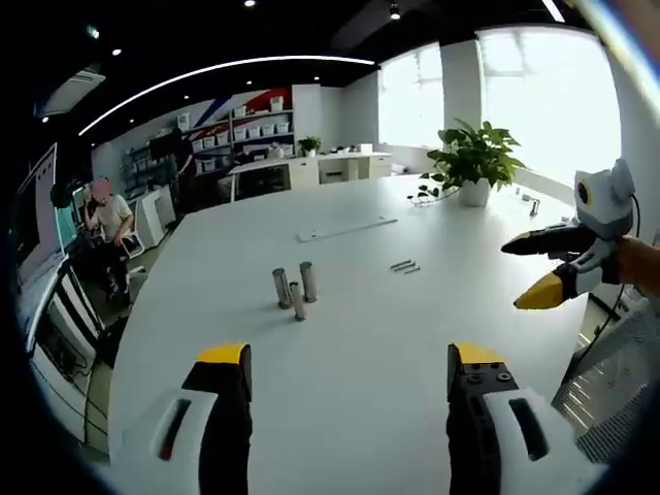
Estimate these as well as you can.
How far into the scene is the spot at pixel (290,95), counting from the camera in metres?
4.48

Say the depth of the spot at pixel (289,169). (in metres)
2.82

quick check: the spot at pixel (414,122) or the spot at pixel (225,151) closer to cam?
spot at pixel (414,122)

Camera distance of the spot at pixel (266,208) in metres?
0.81

